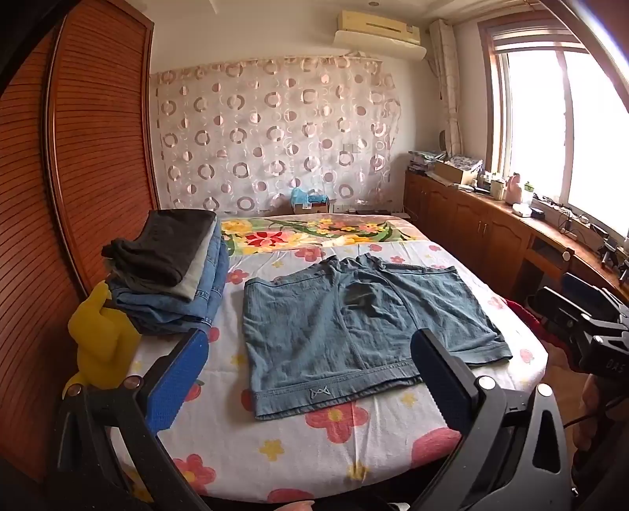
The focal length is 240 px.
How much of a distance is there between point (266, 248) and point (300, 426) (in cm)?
100.5

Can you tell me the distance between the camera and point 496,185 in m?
1.37

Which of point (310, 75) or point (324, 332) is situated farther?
point (310, 75)

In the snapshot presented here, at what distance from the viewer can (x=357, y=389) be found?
26.3cm

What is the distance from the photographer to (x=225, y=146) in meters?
1.92

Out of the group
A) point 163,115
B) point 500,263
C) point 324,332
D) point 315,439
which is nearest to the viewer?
point 315,439

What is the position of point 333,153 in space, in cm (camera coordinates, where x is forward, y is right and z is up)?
(206.0, 23.3, 102.6)

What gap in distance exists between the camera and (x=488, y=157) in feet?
4.89

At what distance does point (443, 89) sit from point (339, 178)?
1.39 metres

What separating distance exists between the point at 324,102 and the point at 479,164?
1.45m

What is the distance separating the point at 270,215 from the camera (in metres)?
2.31

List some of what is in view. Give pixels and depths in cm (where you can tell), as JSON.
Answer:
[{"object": "cluttered wooden counter", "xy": [491, 204], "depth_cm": 121.4}, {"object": "wooden wardrobe", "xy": [87, 157]}, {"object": "floral blanket", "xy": [314, 230], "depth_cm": 139.4}, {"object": "flowery sheet", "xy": [314, 452], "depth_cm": 20.1}]

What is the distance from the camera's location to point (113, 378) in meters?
0.35

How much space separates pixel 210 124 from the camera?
179.2 cm

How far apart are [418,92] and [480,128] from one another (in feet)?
2.38

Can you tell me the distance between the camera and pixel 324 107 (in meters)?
1.83

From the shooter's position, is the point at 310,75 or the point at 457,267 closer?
the point at 457,267

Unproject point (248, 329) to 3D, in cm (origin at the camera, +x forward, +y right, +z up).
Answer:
(35.4, -8.9, -9.7)
